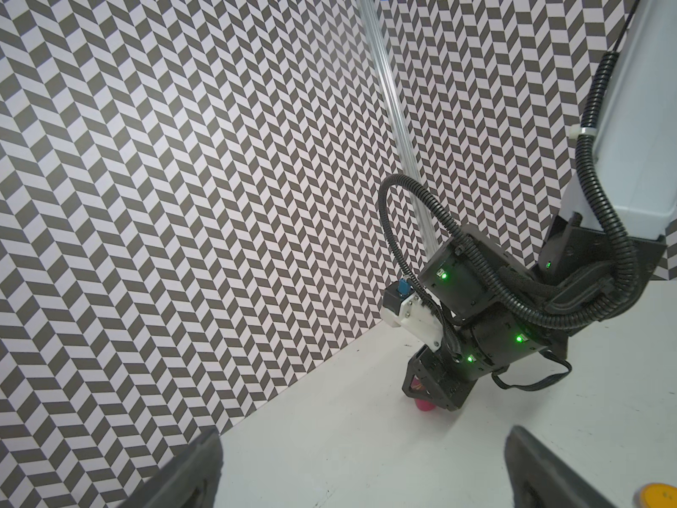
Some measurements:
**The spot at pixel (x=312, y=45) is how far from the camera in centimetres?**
68.0 centimetres

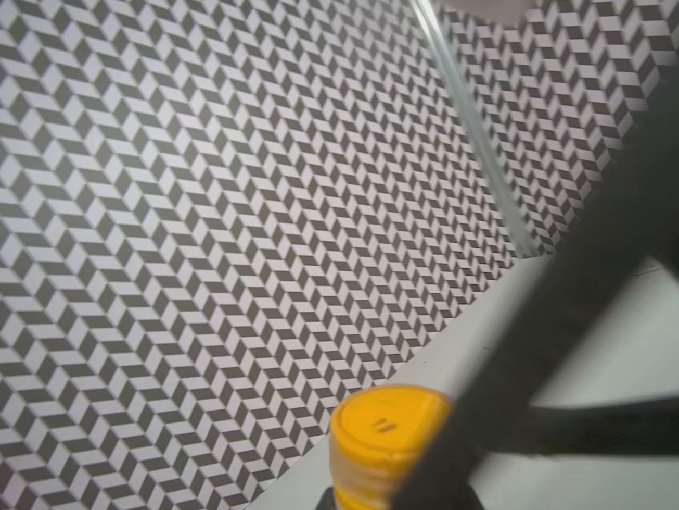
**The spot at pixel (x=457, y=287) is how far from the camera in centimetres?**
72.2 centimetres

